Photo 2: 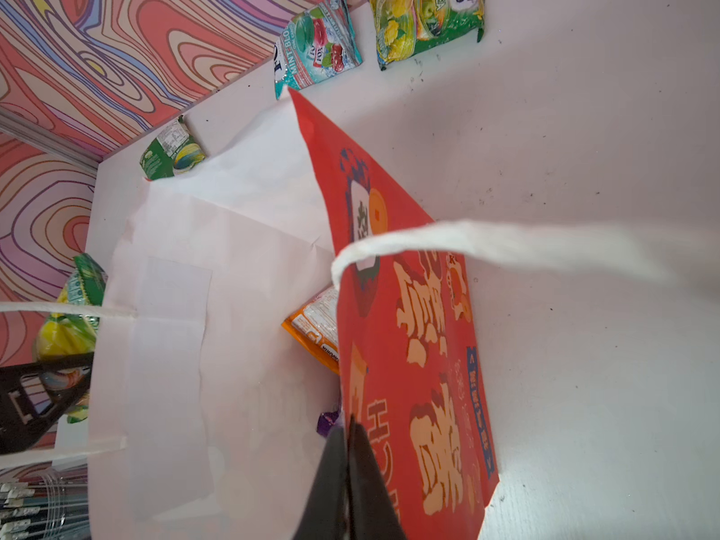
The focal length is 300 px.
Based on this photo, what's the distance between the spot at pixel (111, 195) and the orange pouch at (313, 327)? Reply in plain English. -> As the crow flies, the spot at pixel (111, 195) to the orange pouch at (313, 327) is 711 millimeters.
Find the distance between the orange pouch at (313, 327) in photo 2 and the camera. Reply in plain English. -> The orange pouch at (313, 327) in photo 2 is at a depth of 290 millimeters.
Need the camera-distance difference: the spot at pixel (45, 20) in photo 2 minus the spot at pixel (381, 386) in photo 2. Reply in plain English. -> From the camera, the spot at pixel (45, 20) in photo 2 is more distant than the spot at pixel (381, 386) in photo 2 by 379 millimeters.
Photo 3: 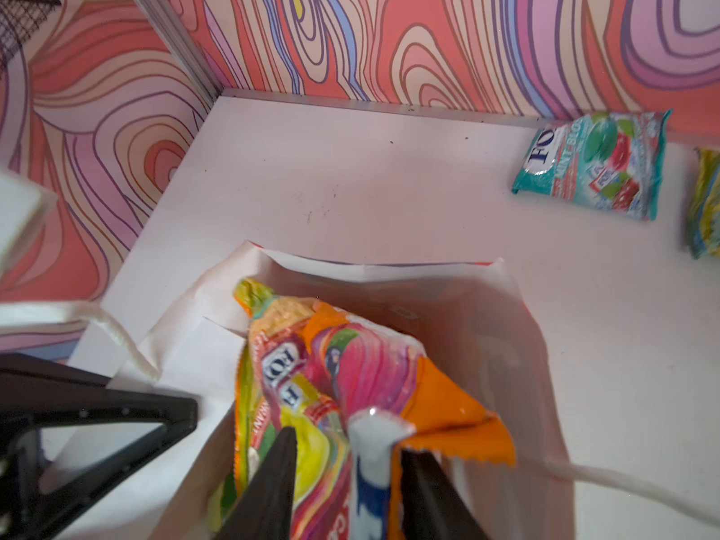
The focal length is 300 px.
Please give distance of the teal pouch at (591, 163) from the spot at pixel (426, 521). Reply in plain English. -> The teal pouch at (591, 163) and the spot at pixel (426, 521) sit about 436 millimeters from each other.
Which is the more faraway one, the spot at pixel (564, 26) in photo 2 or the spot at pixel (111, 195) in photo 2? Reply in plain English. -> Comparing how far the spot at pixel (564, 26) in photo 2 and the spot at pixel (111, 195) in photo 2 are from the camera, the farther is the spot at pixel (111, 195) in photo 2.
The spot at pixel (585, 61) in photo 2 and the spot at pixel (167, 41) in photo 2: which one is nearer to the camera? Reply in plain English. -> For the spot at pixel (585, 61) in photo 2 versus the spot at pixel (167, 41) in photo 2, closer to the camera is the spot at pixel (585, 61) in photo 2.
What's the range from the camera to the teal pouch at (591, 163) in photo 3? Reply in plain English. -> From the look of it, the teal pouch at (591, 163) in photo 3 is 375 millimeters from the camera.
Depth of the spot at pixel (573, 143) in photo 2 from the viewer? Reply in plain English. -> Looking through the camera, the spot at pixel (573, 143) in photo 2 is about 328 millimeters away.
